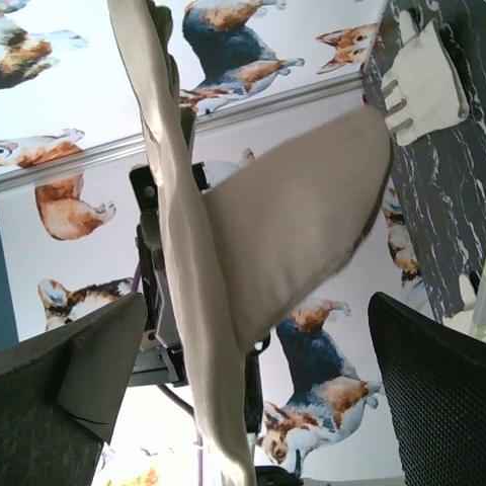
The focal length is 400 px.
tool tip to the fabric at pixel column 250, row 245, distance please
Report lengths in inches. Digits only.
1.2

